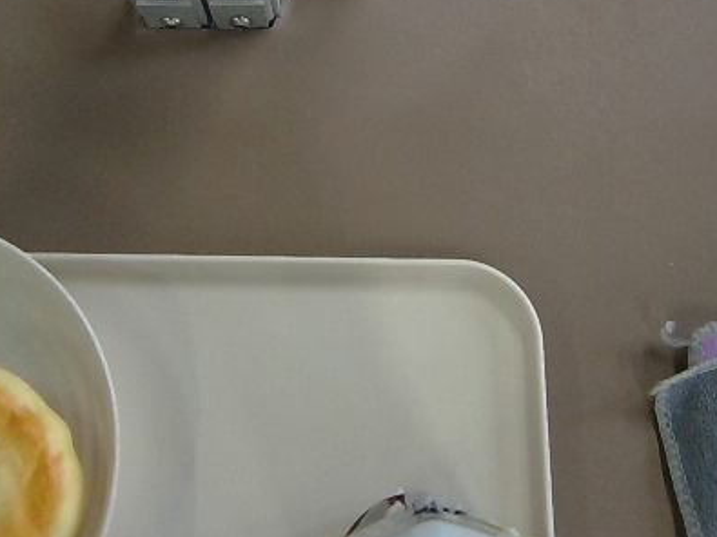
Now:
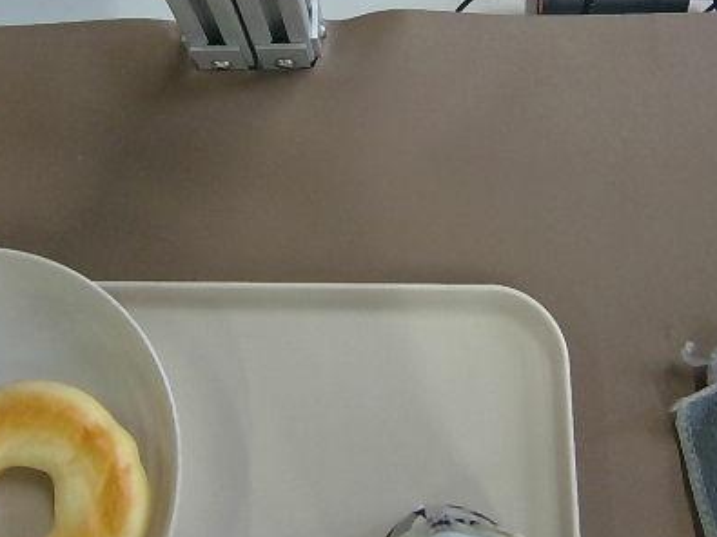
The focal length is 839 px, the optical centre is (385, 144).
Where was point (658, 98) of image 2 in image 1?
[637, 66]
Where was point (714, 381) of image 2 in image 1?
[695, 363]
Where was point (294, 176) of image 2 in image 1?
[250, 143]
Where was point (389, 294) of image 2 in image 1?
[350, 269]
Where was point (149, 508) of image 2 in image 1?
[83, 500]
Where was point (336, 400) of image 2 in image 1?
[292, 382]
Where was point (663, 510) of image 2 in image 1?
[640, 500]
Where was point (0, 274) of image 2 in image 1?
out of view
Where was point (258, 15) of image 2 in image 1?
out of view
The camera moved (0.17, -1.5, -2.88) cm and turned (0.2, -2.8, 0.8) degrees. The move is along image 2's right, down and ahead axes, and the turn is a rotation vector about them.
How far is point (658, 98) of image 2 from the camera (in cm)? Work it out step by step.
Same point in image 1: (637, 66)
Lens distortion: small
Without the rotation = (637, 66) rotated by (-0.2, 2.8, -0.8) degrees = (681, 64)
Parallax in y = 64 − 98 = -34 px
Pixels from centre = 64 − 144 = -80 px
Depth = (focal length × move down − pixels from centre × move ahead) ÷ parallax = (839 × (-1.5) − (-80) × (-2.88)) ÷ (-34) = (-1258.5 − 230.4) ÷ (-34) = -1488.9 ÷ (-34) = 43.8 cm
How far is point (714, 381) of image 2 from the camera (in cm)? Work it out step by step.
Same point in image 1: (695, 363)
Lens distortion: small
Without the rotation = (695, 363) rotated by (-0.2, 2.8, -0.8) degrees = (746, 366)
Parallax in x = 746 − 714 = 32 px
Pixels from centre = 746 − 385 = 361 px
Depth = (focal length × move right − pixels from centre × move ahead) ÷ parallax = (839 × 0.17 − 361 × (-2.88)) ÷ 32 = (142.63 − (-1039.68)) ÷ 32 = 1182.31 ÷ 32 = 36.9 cm
